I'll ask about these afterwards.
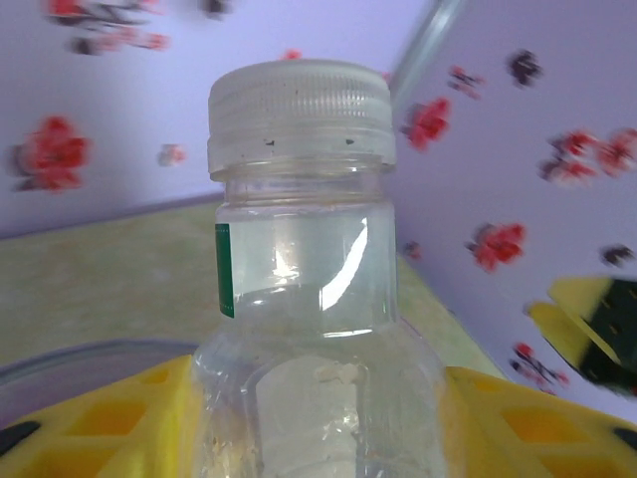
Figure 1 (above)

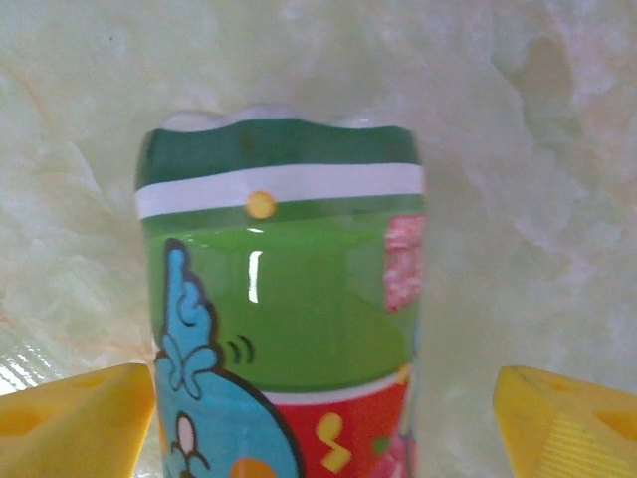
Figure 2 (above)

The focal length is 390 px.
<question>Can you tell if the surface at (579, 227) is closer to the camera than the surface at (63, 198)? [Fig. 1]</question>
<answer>no</answer>
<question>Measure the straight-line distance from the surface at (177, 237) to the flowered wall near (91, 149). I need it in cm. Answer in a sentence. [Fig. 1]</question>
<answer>They're about 17.7 cm apart.</answer>
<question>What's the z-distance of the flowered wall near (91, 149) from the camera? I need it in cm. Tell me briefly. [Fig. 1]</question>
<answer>Close to 50.8 cm.</answer>
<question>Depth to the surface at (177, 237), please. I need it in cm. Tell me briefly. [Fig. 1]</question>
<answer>Approximately 62.1 cm.</answer>
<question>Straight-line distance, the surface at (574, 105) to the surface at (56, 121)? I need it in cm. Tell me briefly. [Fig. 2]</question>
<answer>~17.6 cm</answer>
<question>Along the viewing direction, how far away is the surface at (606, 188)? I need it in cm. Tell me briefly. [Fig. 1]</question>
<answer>Looks like 60.2 cm.</answer>
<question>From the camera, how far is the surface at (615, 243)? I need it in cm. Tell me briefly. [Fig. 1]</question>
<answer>61.0 cm, roughly.</answer>
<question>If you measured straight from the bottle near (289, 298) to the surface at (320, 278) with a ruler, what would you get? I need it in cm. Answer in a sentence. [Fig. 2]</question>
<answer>They're about 0.7 cm apart.</answer>
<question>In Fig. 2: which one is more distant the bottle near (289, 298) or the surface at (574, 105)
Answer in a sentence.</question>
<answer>I'd go with the surface at (574, 105).</answer>
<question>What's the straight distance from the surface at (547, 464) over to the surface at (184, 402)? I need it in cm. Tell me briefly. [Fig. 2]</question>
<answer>Estimated: 7.0 cm.</answer>
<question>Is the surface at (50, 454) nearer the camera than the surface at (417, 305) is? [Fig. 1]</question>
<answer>yes</answer>
